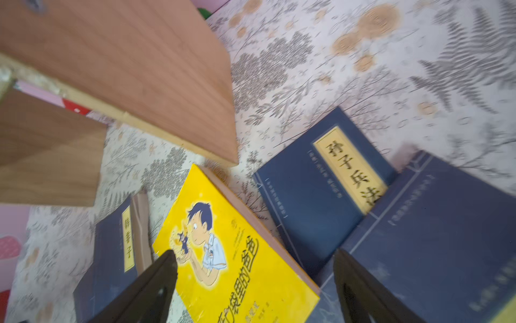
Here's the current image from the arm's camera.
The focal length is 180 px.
Suppose the picture is drawn on a screen starting at its bottom row. Which shows up first, the yellow label at (x=361, y=181) or the thin navy book at (x=434, y=241)?
The thin navy book
Would turning the camera to the left make the thin navy book at (x=434, y=241) drift toward the edge of the frame?
Yes
